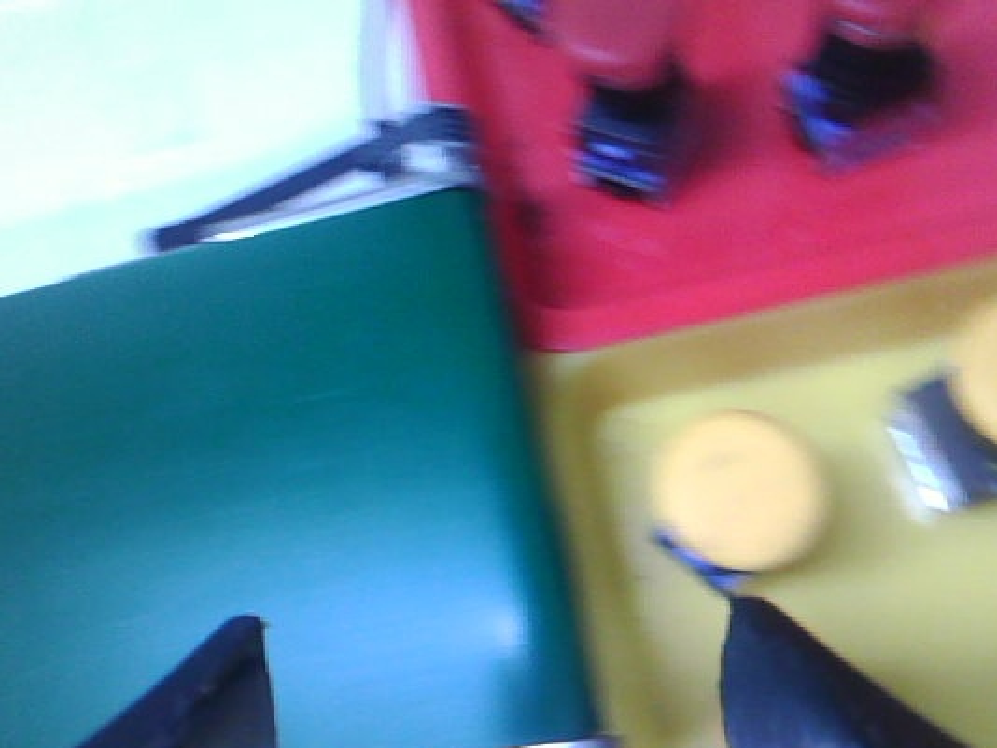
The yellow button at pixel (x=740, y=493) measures 0.04 m across.
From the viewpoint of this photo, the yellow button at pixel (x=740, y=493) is 0.22 m away.
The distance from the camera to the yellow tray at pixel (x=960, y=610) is 0.28 m.
